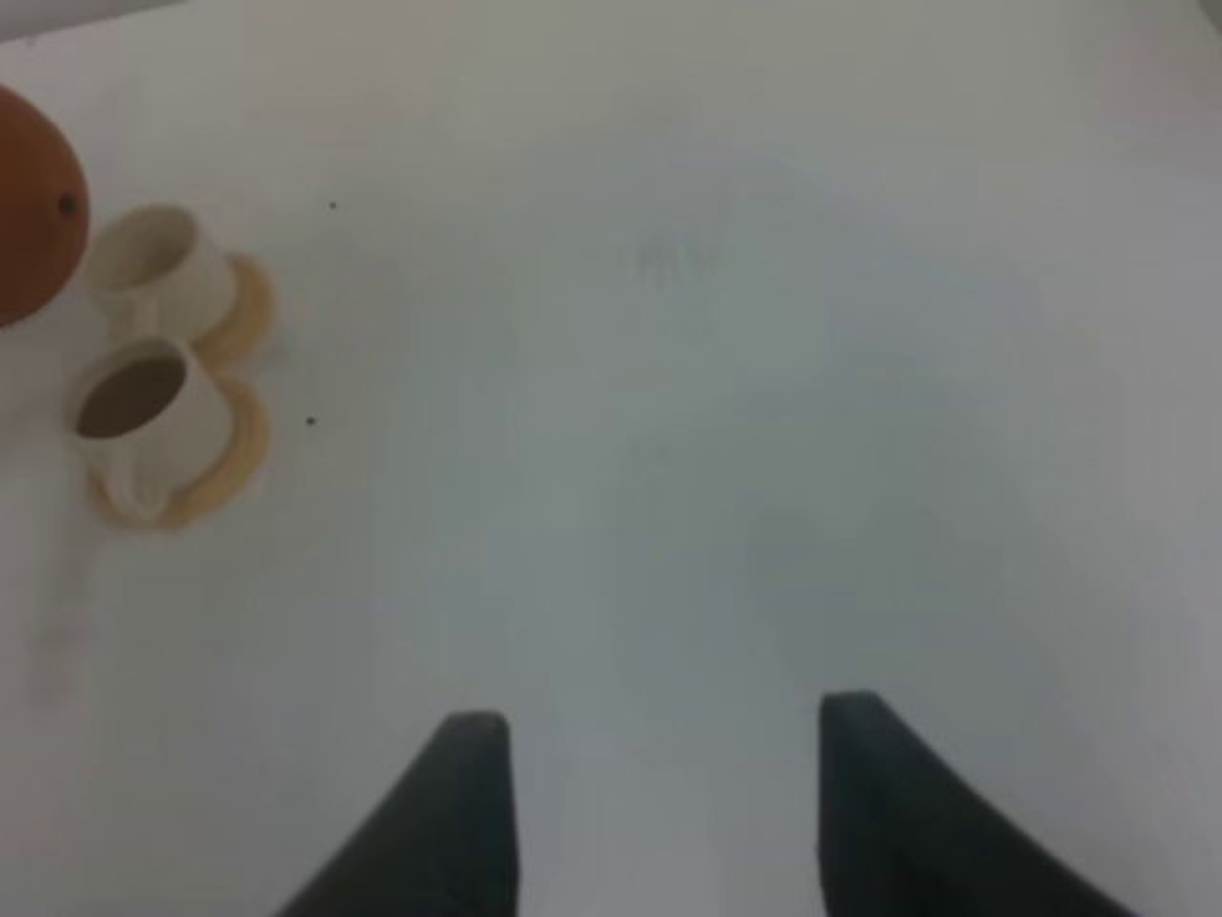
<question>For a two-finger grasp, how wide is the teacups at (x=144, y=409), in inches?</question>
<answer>2.3 in</answer>
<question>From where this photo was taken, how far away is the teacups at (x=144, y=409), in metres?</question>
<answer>0.476 m</answer>
